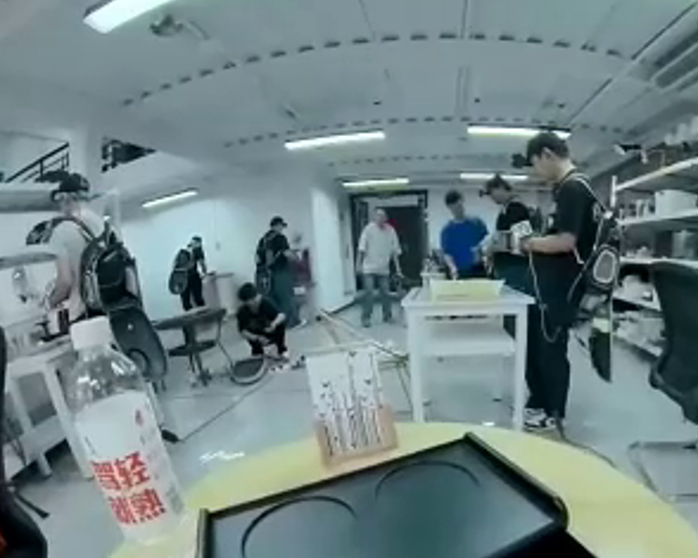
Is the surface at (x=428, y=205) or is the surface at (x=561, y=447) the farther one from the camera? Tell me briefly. It's the surface at (x=428, y=205).
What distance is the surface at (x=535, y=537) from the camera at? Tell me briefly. Looks like 0.16 metres.
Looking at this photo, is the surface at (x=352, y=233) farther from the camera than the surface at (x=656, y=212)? yes
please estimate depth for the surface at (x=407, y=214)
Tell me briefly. 6.05 metres, roughly.
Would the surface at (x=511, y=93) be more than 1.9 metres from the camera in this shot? yes
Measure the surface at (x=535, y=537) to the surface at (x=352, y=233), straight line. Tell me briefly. Roughly 6.28 metres.
